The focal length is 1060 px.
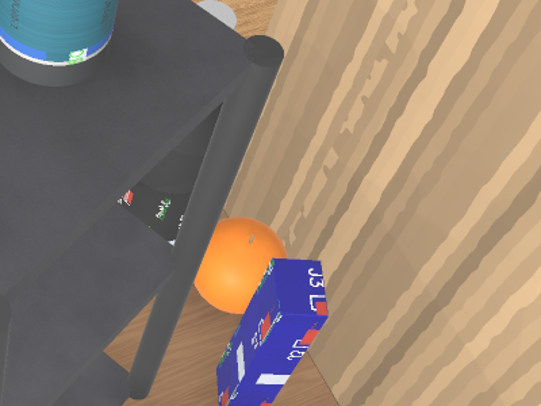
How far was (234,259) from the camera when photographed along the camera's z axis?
33.82 inches

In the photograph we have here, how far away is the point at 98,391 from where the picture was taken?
82.9 cm

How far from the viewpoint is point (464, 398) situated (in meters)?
1.113

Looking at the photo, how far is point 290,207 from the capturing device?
1307 millimetres

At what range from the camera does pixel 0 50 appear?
1.540 ft

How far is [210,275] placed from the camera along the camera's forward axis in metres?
0.864

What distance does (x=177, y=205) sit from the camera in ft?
2.617

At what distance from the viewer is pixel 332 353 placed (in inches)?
52.27

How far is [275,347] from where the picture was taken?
2.470ft
